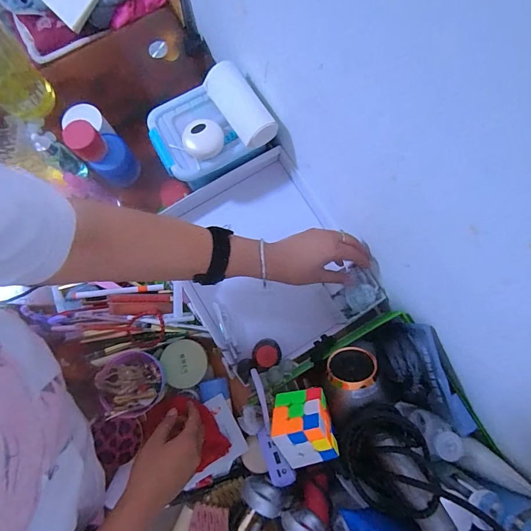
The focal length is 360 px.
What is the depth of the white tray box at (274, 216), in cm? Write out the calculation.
Edges: (209, 183), (313, 347)
Actual span ~ 31.0 cm
Span in pixels = sqrt((313 - 209)**2 + (347 - 183)**2) = 194 px
Distance from the camera = focal length * actual span / span in pixels = 360 * 31.0 / 194 = 57.5 cm
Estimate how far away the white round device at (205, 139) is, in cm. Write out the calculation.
Edges: (181, 140), (225, 140)
Actual span ~ 6.3 cm
Span in pixels = 225 - 181 = 44 px
Distance from the camera = focal length * actual span / span in pixels = 360 * 6.3 / 44 = 51.5 cm
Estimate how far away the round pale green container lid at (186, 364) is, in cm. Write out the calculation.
Edges: (183, 339), (183, 389)
Actual span ~ 7.8 cm
Span in pixels = 389 - 339 = 50 px
Distance from the camera = focal length * actual span / span in pixels = 360 * 7.8 / 50 = 56.2 cm
